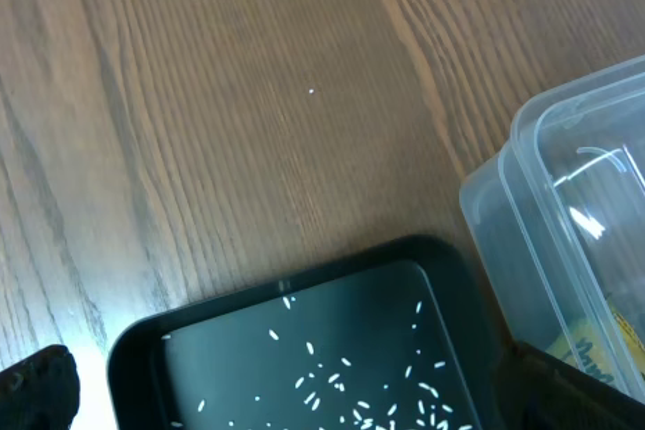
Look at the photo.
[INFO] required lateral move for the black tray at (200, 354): left
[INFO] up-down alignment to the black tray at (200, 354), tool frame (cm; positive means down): 11.5
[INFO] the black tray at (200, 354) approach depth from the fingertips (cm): 12.4
